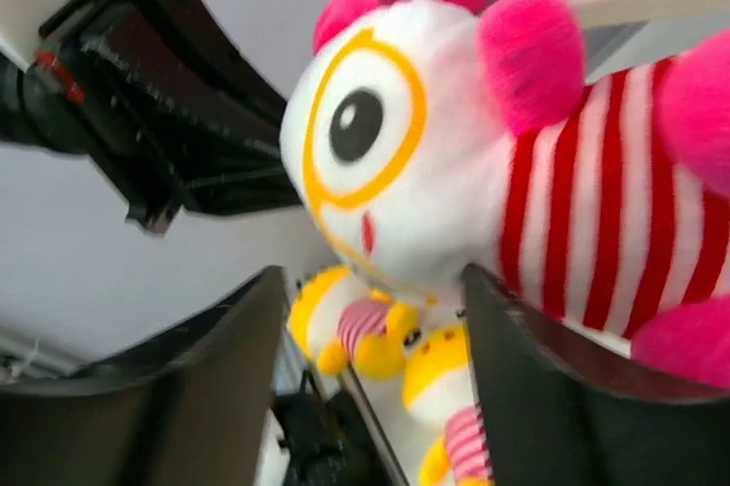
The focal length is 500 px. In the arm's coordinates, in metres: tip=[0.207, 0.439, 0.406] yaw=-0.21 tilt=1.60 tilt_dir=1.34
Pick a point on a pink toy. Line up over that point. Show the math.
Pink toy: pixel (628, 196)
Where the gripper would land: (374, 274)
Offset right in the image ≈ 0.073 m
Offset up in the image ≈ 0.000 m
Image right, in the arm's axes = (cos(yaw), sin(yaw)) = (cos(-0.21), sin(-0.21)) = (0.978, -0.208)
Image up, in the arm's axes = (-sin(yaw), cos(yaw)) = (0.208, 0.978)
Move = offset right × image right + offset up × image up = 0.073 × (0.978, -0.208) + 0.000 × (0.208, 0.978) = (0.071, -0.015) m
Goal = tip + move = (0.207, 0.439) + (0.071, -0.015) = (0.278, 0.424) m
Length of the move = √(0.071² + (-0.015)²) = 0.073 m
Lined up before moving (within 0.02 m)? 0.073 ≥ 0.02, so no
